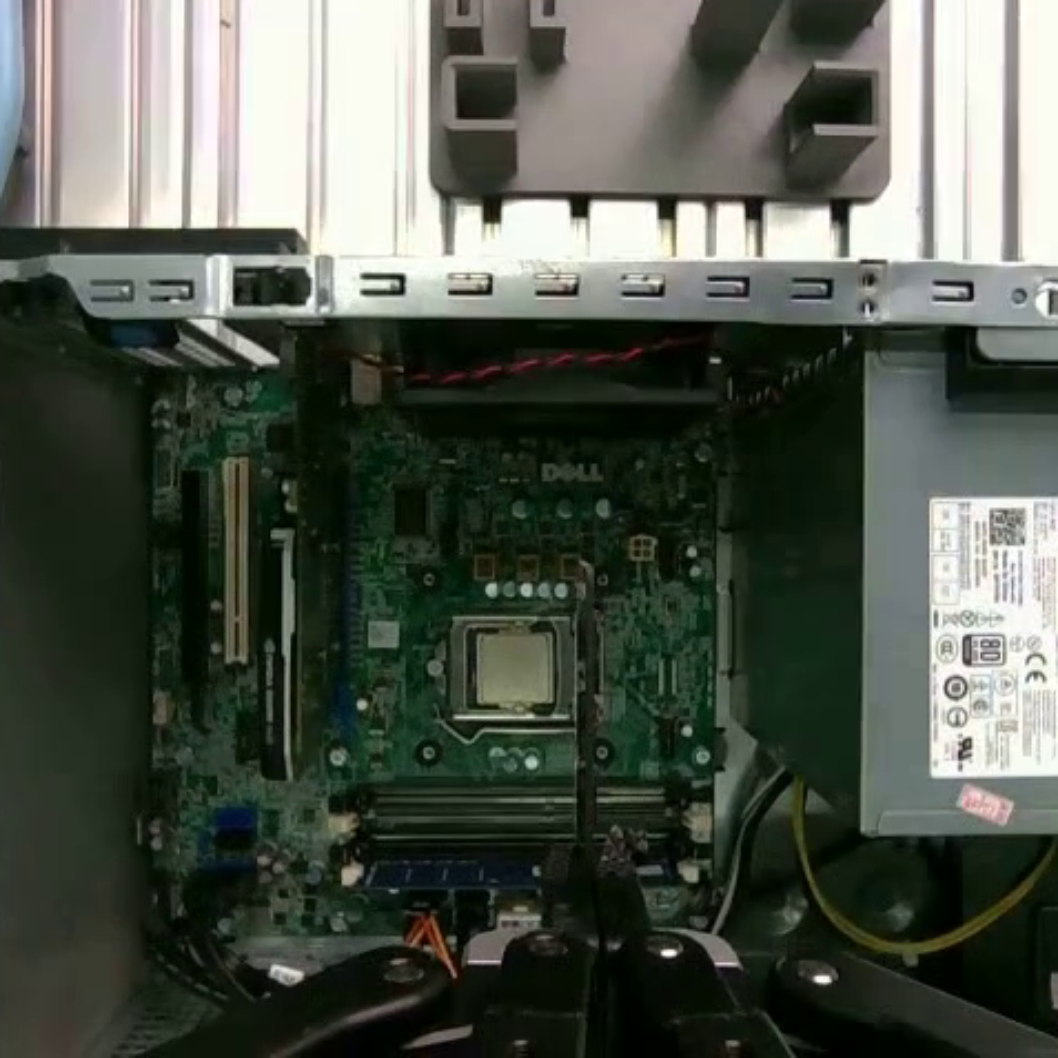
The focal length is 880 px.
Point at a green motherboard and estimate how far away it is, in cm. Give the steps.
Position in the image: (464, 548)
Edge pixels: (153, 652), (712, 658)
Size in pixels = √((712 - 153)² + (658 - 652)²) = 559 px
Actual size ≈ 24.2 cm
Distance = focal length × actual size / size in pixels = 880 × 24.2 / 559 = 38.1 cm
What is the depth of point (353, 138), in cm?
39.3
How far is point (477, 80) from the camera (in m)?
0.36
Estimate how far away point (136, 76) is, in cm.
39.1
